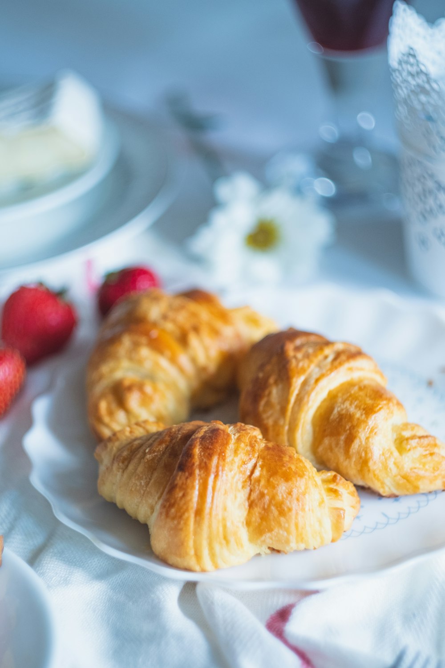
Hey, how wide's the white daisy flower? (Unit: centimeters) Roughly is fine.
8 cm
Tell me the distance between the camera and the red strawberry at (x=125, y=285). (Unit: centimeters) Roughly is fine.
60 cm
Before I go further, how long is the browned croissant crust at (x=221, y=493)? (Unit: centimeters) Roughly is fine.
10 cm
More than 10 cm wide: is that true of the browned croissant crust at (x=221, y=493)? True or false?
false
